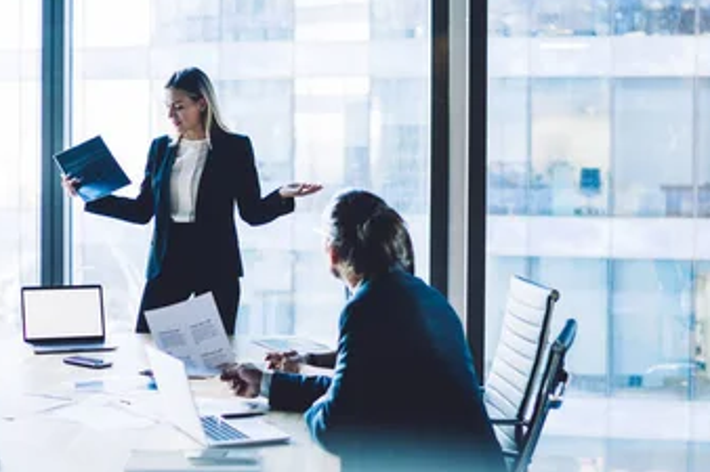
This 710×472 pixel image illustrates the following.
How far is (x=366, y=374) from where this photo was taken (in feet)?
6.74

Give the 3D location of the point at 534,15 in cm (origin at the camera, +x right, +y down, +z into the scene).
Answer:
(74, -91, 410)

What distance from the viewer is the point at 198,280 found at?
3506 mm

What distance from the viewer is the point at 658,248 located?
4252mm

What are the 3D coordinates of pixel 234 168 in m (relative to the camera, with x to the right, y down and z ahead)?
(-0.44, -0.25, 3.59)

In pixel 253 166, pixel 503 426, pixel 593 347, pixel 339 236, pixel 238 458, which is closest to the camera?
pixel 238 458

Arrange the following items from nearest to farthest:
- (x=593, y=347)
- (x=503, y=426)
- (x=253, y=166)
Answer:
(x=503, y=426) < (x=253, y=166) < (x=593, y=347)

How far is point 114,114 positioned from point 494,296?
1774mm

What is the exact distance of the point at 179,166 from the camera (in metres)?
3.57

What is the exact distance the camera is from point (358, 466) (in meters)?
2.04

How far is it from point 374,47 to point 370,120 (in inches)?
12.1

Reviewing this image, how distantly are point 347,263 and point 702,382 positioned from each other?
258 cm

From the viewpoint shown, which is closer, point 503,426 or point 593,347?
point 503,426

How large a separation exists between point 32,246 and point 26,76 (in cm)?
72

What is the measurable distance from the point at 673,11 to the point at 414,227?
137cm

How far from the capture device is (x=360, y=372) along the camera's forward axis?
2058mm

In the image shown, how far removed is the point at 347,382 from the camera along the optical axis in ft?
6.75

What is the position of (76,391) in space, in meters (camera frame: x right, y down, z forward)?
(-0.70, 0.39, 2.46)

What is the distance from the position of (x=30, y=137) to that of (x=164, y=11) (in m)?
0.78

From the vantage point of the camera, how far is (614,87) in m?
4.18

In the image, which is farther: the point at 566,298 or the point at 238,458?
the point at 566,298

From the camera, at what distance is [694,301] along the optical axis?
168 inches

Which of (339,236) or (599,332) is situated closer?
(339,236)
